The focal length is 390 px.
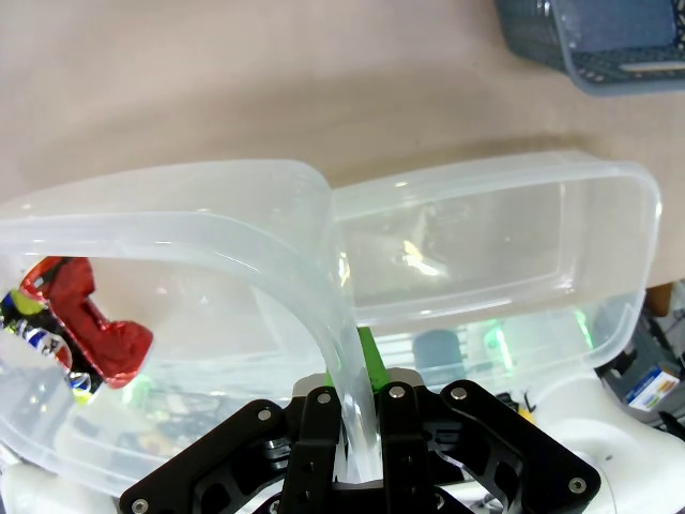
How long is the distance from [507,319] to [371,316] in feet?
0.516

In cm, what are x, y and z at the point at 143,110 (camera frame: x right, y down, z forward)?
(-18.2, -14.1, 30.4)

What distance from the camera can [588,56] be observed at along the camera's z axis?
9.79 inches

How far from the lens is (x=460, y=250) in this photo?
370 mm

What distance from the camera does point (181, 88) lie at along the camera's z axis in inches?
11.58

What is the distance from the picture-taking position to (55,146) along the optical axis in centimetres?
32.0

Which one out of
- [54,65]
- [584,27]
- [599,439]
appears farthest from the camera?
[599,439]

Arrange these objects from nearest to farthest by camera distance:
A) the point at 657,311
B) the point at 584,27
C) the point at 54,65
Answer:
1. the point at 584,27
2. the point at 54,65
3. the point at 657,311

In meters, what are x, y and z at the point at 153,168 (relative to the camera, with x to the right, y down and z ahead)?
(-0.182, -0.093, 0.335)

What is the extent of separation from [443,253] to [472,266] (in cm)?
3.5

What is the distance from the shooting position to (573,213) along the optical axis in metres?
0.341

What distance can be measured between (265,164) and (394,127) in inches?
4.55

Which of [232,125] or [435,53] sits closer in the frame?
[435,53]

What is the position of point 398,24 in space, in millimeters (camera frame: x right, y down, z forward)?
(43, -188, 262)

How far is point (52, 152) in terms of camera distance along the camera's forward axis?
12.74 inches

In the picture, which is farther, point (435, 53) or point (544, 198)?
point (544, 198)

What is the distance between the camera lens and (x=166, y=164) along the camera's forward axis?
0.333 meters

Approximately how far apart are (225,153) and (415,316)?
25.8cm

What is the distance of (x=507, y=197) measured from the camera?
336mm

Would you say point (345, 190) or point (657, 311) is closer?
point (345, 190)

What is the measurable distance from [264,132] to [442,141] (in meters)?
0.152

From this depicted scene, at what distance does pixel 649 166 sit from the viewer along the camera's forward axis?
0.304 meters

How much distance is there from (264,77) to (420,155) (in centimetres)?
14.7
